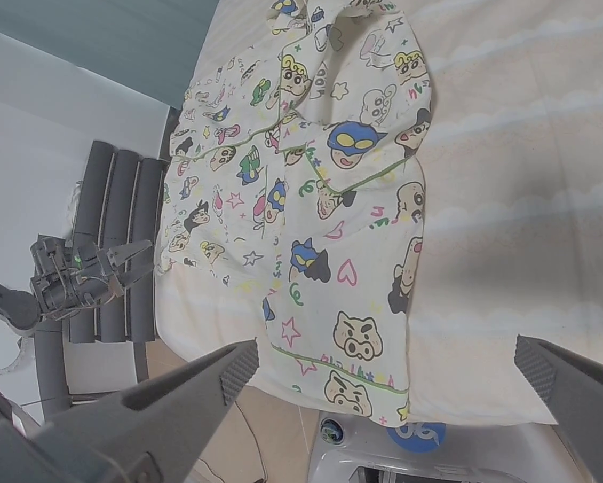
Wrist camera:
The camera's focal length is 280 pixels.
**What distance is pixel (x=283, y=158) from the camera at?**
roughly 32.9 centimeters

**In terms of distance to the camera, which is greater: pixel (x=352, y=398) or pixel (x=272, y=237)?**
pixel (x=272, y=237)

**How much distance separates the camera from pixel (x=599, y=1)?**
roughly 8.7 centimeters

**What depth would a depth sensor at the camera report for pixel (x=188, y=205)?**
roughly 46.2 centimeters

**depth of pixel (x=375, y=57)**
roughly 24.9 centimeters

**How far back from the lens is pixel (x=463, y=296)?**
roughly 17.5 centimeters

